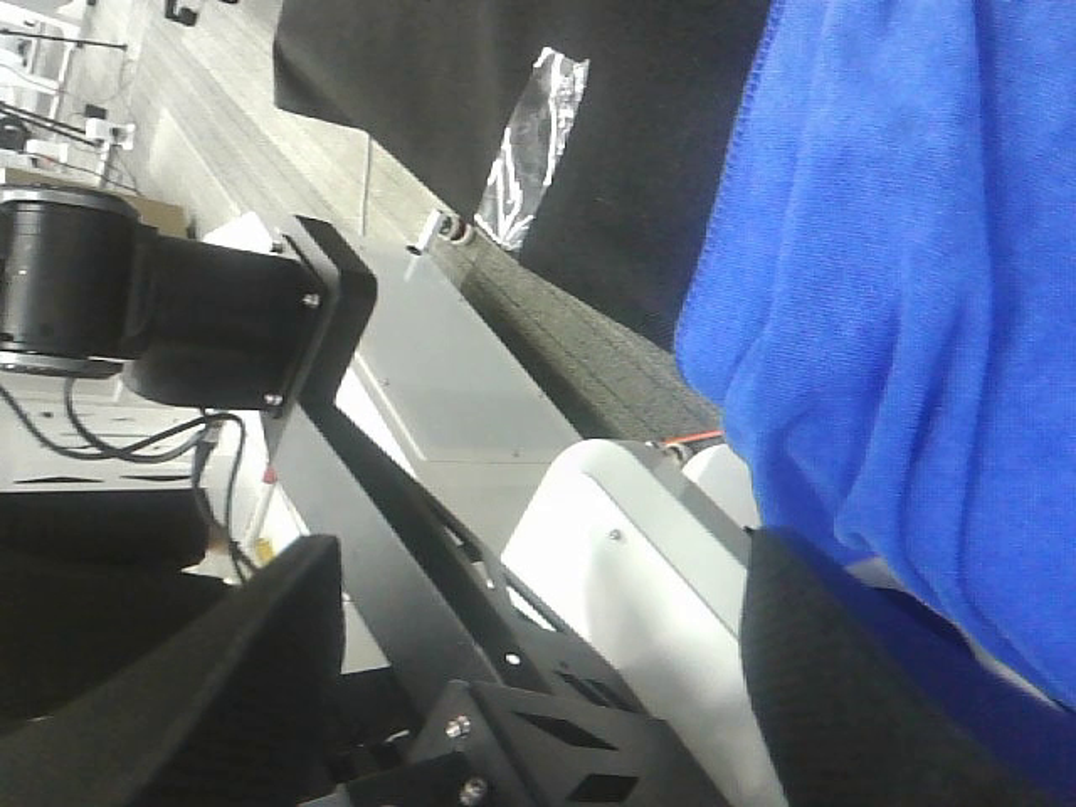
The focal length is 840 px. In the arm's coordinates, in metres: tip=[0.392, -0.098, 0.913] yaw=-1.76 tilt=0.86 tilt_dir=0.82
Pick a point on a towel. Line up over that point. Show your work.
Towel: at (908, 253)
Where the gripper would land: (939, 508)
Offset right in the picture ≈ -0.007 m
Offset up in the picture ≈ 0.076 m
Picture right, in the arm's axes = (cos(yaw), sin(yaw)) = (cos(-1.76), sin(-1.76)) = (-0.188, -0.982)
Picture up, in the arm's axes = (-sin(yaw), cos(yaw)) = (0.982, -0.188)
Move = offset right × picture right + offset up × picture up = -0.007 × (-0.188, -0.982) + 0.076 × (0.982, -0.188) = (0.076, -0.007) m
New position = tip + move = (0.392, -0.098) + (0.076, -0.007) = (0.468, -0.105) m
Length of the move = √(0.076² + (-0.007)²) = 0.076 m
Lined up to begin with (within 0.02 m)? 0.076 ≥ 0.02, so no
